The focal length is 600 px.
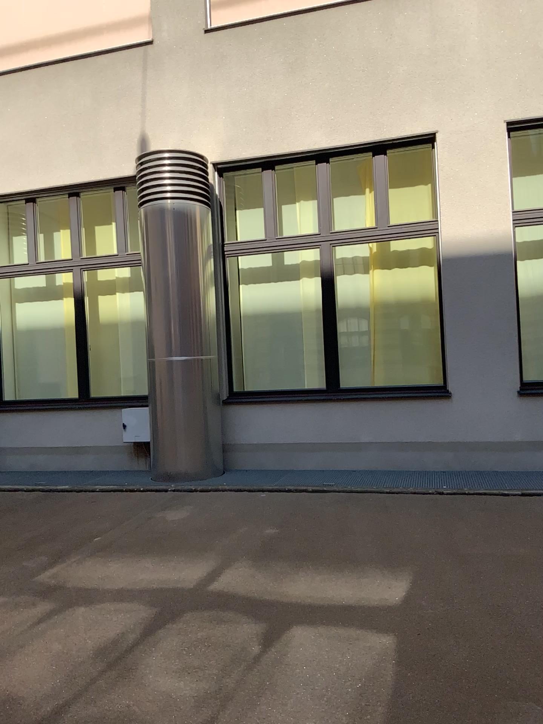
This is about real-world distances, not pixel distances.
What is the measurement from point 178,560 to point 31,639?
1179mm

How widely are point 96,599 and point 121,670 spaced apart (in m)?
0.89

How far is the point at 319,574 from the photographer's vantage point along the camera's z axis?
12.2 feet

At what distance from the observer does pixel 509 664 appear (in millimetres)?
2619

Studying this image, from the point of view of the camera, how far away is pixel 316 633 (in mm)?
2969

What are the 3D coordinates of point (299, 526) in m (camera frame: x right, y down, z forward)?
(0.21, 1.31, 4.73)

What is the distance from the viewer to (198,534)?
462 centimetres

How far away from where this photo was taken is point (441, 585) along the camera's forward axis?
11.4 feet

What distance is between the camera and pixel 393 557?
395 centimetres

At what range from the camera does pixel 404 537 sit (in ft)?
14.2

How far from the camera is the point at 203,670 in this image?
105 inches

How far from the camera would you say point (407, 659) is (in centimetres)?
270

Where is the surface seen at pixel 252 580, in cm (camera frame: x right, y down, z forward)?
(-13, 135, 368)

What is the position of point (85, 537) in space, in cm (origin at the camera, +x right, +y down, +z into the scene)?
(-147, 139, 471)
